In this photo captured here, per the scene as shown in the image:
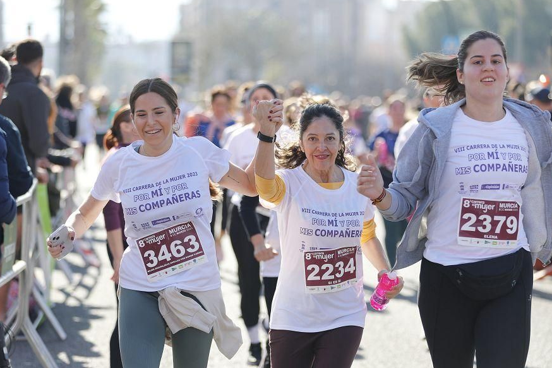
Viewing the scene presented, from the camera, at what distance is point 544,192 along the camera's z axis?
4.10m

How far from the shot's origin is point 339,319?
413cm

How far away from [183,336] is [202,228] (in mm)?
505

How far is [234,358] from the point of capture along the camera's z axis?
22.4ft

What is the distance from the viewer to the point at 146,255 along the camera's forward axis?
13.8 ft

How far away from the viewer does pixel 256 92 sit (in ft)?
22.2

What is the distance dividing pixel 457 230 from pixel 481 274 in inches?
8.7

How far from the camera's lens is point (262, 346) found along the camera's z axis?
23.2 ft

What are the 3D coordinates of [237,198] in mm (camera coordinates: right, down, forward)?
(-266, 101, 6351)

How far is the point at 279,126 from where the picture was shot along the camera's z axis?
13.3 feet

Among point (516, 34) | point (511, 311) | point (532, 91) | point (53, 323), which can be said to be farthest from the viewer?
point (516, 34)

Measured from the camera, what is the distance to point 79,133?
19.8 meters

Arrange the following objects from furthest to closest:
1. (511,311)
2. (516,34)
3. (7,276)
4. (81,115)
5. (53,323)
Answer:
(516,34) → (81,115) → (53,323) → (7,276) → (511,311)

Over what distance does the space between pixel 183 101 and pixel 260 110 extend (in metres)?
22.8

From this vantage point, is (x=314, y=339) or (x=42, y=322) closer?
(x=314, y=339)

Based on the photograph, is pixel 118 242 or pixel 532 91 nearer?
pixel 118 242

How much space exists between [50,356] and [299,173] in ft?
8.57

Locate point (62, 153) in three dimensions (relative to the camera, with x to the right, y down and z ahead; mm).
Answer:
(-2343, -332, 10013)

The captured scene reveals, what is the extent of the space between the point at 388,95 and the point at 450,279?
18.5 meters

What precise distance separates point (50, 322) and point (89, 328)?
0.57m

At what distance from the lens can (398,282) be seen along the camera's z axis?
4.16 meters

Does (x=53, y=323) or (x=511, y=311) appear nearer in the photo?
(x=511, y=311)

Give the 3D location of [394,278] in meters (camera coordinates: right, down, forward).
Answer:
(0.54, 0.43, 4.15)
